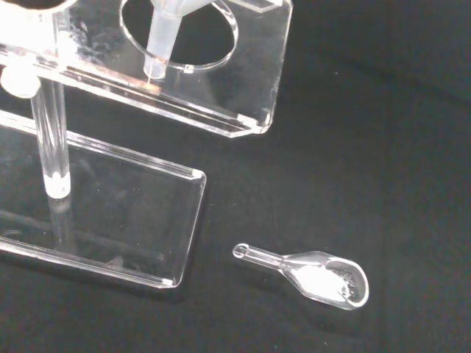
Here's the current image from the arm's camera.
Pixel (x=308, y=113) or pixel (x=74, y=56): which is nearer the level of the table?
pixel (x=308, y=113)
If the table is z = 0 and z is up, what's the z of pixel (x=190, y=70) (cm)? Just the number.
18.5
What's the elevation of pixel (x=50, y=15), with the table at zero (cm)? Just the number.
18.2
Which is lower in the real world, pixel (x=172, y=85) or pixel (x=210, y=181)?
pixel (x=210, y=181)
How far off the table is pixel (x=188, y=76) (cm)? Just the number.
18.5
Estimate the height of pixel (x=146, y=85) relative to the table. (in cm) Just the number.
18.3
